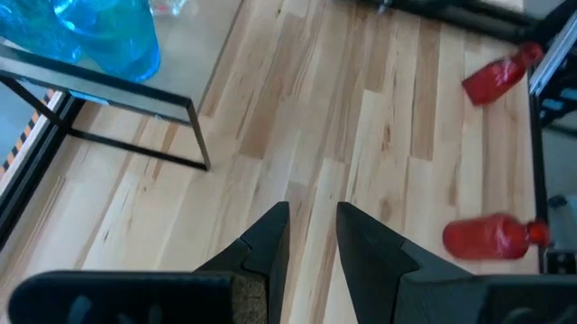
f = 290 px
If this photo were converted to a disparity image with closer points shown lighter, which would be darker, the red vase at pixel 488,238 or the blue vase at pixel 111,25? The red vase
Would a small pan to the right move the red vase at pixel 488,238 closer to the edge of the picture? No
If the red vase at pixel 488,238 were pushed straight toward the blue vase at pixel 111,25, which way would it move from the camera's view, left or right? Left
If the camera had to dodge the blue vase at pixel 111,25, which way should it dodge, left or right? Right
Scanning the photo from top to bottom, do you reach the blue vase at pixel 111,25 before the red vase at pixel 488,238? Yes
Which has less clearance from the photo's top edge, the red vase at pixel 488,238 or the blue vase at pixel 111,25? The blue vase
